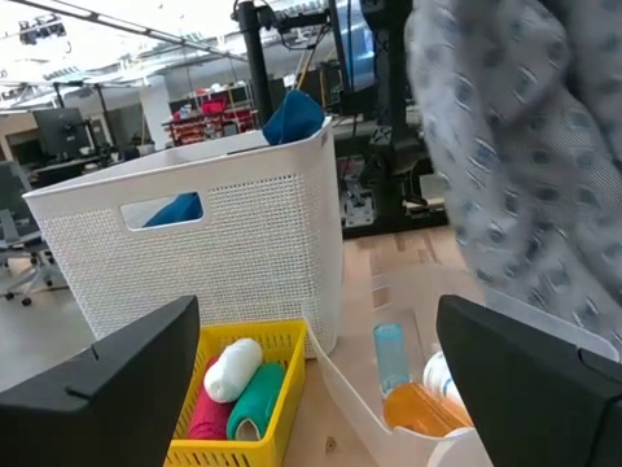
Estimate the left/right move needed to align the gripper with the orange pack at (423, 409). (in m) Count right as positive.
0.081
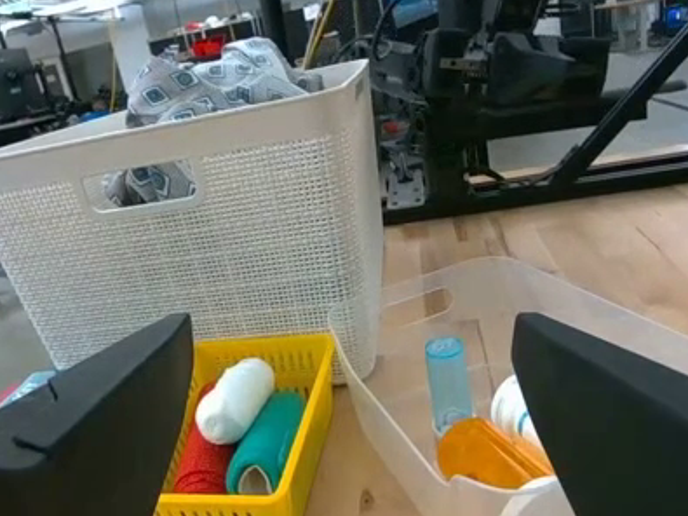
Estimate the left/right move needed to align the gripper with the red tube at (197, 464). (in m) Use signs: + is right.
-0.072
